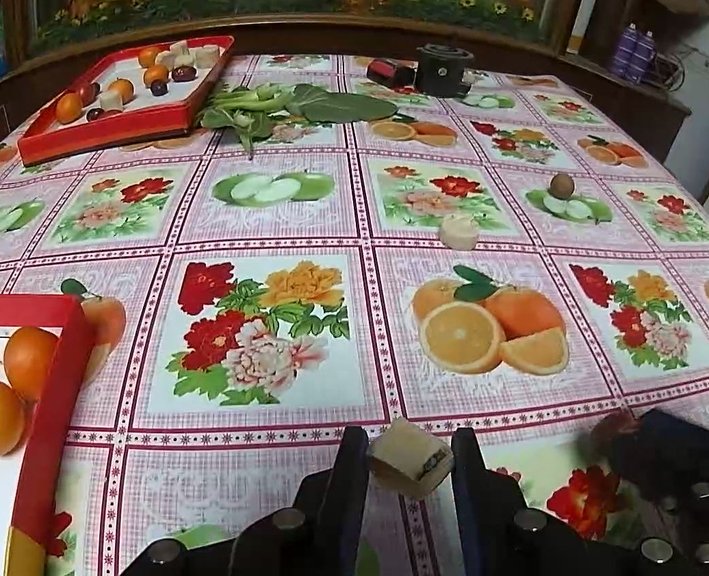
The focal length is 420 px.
**Question:** What's the distance between the pale fruit chunk @ (411, 461) and the brown round fruit @ (562, 186)? Tell me briefly.
**Answer:** ~27.8cm

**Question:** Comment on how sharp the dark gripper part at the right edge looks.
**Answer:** Blurry

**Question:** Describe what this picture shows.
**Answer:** Black gripper fingers are around a pale chunk above a table with a floral and fruit-print cloth, with red-edged trays of fruit, leafy greens and a few other items on it.

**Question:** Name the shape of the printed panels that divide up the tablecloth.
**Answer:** Roughly square

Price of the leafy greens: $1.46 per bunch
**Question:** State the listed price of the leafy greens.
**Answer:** The leafy greens are listed at $1.46 per bunch.

